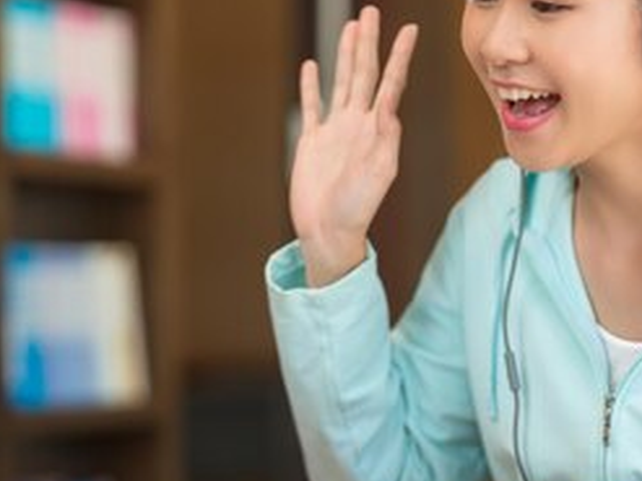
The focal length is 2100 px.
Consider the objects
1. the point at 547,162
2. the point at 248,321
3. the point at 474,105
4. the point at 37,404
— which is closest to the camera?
the point at 547,162

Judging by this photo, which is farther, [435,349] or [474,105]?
[474,105]

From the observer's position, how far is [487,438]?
186 cm

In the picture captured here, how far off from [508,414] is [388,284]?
1.95m

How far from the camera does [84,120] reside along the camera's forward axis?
13.1 feet

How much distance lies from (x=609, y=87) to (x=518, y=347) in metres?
0.25

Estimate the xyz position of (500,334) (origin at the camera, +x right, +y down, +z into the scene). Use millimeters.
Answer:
(157, 82, 1844)

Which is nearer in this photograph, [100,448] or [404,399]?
[404,399]

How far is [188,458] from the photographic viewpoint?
24.3 feet

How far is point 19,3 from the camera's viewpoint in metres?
3.83

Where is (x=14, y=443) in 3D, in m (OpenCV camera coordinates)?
(-0.54, 0.36, 3.72)

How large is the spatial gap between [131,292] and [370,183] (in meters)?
2.30

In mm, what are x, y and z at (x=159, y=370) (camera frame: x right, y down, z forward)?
(-317, 256, 4146)

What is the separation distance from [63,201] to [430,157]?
6.39 ft

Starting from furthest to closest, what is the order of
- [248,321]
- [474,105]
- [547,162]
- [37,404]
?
[248,321], [474,105], [37,404], [547,162]

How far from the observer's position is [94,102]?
13.2 feet

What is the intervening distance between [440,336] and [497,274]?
0.12 metres

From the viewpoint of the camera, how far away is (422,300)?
1.98m

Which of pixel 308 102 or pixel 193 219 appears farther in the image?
pixel 193 219

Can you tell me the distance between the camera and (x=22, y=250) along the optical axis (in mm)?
3891

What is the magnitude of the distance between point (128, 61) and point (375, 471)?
2.35 m

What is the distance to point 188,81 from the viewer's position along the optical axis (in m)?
7.86

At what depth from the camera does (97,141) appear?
405 centimetres
